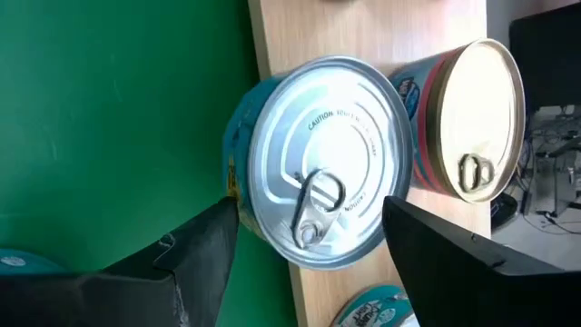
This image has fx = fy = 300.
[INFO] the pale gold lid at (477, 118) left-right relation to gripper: Right
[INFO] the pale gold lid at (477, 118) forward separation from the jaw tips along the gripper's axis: 2.2 inches
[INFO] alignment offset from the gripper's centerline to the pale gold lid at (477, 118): Right by 3.5 inches / up by 0.9 inches
